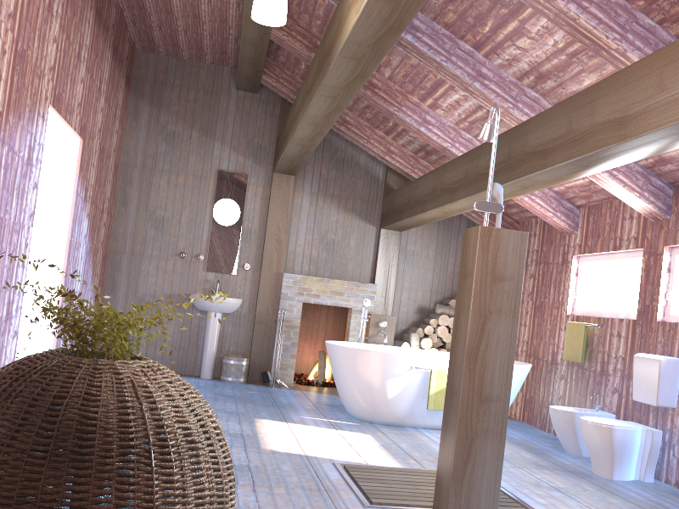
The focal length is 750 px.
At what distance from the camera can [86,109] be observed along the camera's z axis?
6.50 metres

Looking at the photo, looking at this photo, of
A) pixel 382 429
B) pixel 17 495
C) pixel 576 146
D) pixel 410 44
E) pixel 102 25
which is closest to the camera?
pixel 17 495

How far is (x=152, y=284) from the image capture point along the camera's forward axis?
28.6 ft

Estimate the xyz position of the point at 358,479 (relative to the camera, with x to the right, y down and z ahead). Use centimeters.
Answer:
(11, 131, 434)

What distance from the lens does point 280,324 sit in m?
8.58

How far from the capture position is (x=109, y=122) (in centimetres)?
771

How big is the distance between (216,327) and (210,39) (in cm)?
314

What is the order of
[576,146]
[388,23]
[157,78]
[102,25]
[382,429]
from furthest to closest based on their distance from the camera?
[157,78], [102,25], [382,429], [576,146], [388,23]

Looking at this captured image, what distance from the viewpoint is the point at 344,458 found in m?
4.95

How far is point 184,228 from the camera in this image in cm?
882

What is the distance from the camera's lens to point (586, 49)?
15.4 ft

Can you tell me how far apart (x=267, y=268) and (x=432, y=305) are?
209 centimetres

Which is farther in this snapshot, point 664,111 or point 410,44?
point 410,44

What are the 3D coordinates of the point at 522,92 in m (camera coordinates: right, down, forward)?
(1.35, -1.20, 5.55)

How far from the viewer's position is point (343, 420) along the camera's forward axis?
21.6 ft

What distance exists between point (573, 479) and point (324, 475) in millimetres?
1832

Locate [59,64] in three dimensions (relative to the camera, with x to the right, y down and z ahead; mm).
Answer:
(-1961, -1336, 5430)

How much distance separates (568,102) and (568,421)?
110 inches

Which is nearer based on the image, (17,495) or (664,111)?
(17,495)

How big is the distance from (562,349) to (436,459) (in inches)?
97.8

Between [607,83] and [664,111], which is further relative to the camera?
[607,83]

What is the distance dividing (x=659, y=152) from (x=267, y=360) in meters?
5.86

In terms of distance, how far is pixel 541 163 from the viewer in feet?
15.3
